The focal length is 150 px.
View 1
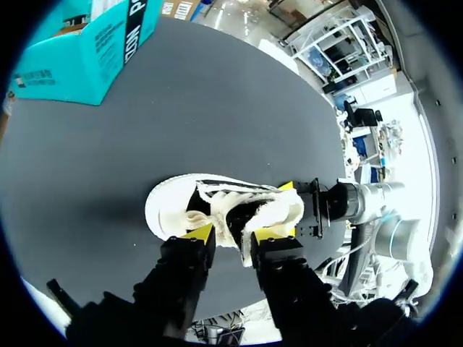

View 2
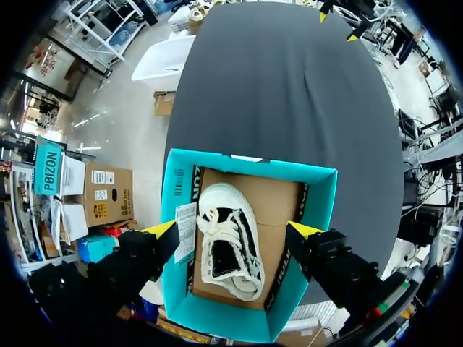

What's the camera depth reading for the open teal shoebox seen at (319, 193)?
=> Close to 200 millimetres.
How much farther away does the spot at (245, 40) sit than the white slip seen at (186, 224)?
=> The gap is 96 millimetres.
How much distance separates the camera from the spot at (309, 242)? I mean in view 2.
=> 70 millimetres from the camera.
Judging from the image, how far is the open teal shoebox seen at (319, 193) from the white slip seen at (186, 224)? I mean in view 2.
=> 234 millimetres
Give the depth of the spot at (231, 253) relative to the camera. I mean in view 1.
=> I'd say 231 millimetres.
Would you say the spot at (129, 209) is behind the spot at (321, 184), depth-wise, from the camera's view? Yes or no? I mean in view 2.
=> Yes
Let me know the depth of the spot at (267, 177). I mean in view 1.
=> The depth is 294 millimetres.
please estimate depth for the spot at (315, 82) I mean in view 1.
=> The spot at (315, 82) sits about 2437 millimetres away.
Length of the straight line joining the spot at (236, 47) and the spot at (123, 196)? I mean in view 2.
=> I get 1429 millimetres.
